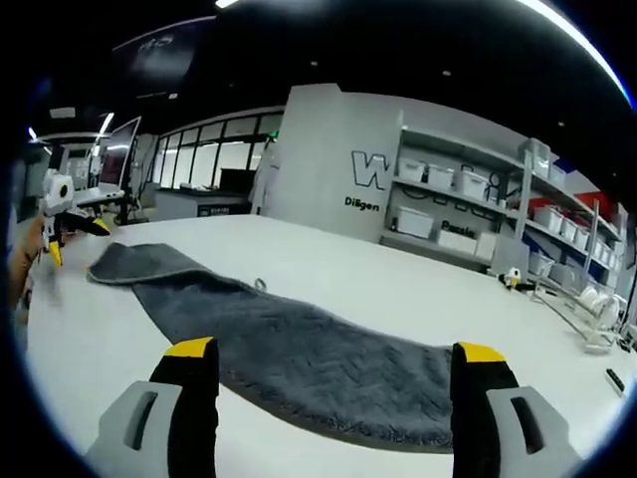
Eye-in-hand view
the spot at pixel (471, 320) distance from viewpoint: 0.37 m
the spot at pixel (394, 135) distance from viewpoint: 2.40 m
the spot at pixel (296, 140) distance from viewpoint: 2.67 m
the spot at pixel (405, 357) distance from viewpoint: 0.22 m
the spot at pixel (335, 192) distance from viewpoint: 2.75 m
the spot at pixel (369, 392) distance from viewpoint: 0.17 m
